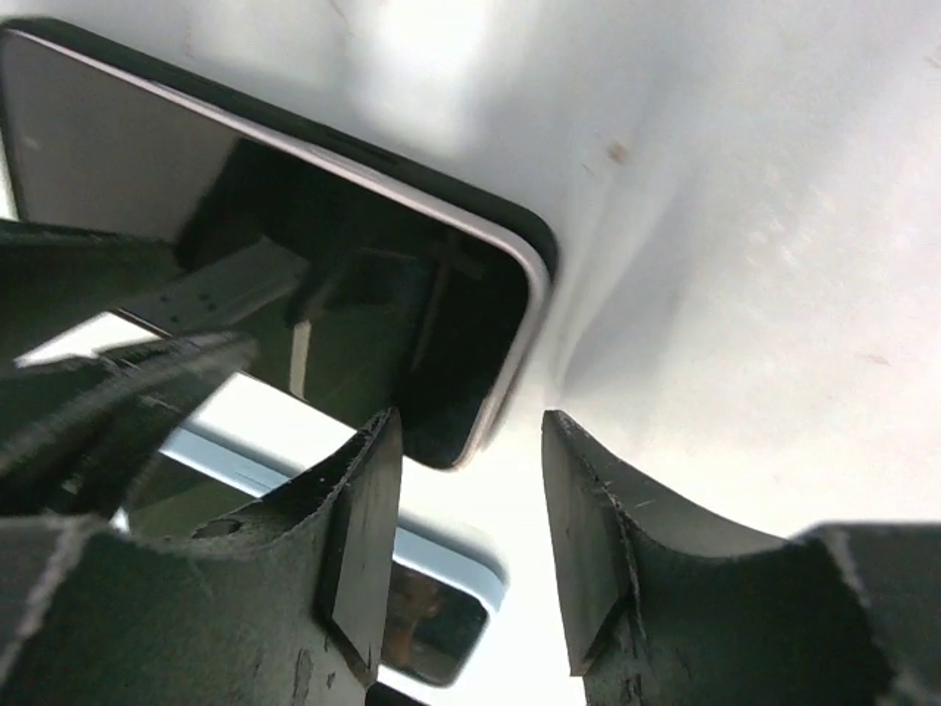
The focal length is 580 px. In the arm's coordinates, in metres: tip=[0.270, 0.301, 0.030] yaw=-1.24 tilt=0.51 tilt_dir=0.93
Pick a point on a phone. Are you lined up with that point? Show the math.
Phone: at (387, 283)
Where the gripper would land: (473, 419)
Gap right in the image ≈ -0.021 m
Gap up in the image ≈ 0.036 m
Image right, in the arm's axes = (cos(yaw), sin(yaw)) = (cos(-1.24), sin(-1.24)) = (0.325, -0.946)
Image up, in the arm's axes = (-sin(yaw), cos(yaw)) = (0.946, 0.325)
Move = gap right × image right + gap up × image up = -0.021 × (0.325, -0.946) + 0.036 × (0.946, 0.325) = (0.027, 0.032) m
New position = tip + move = (0.270, 0.301) + (0.027, 0.032) = (0.297, 0.333) m
Distance to move = √(0.027² + 0.032²) = 0.042 m
Lined up (within 0.02 m)? 0.042 ≥ 0.02, so no
